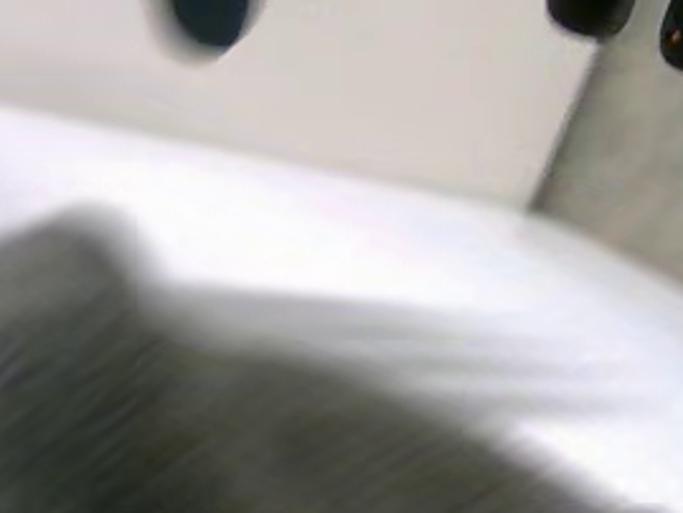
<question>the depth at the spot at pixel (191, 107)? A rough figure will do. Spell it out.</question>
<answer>twenty-six inches</answer>
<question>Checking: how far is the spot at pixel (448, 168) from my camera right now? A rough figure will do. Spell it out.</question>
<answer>thirty-one inches</answer>
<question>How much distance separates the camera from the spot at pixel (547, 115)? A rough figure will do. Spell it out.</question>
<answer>thirty-three inches</answer>
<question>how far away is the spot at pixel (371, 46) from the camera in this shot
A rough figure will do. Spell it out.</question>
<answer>twenty-eight inches</answer>
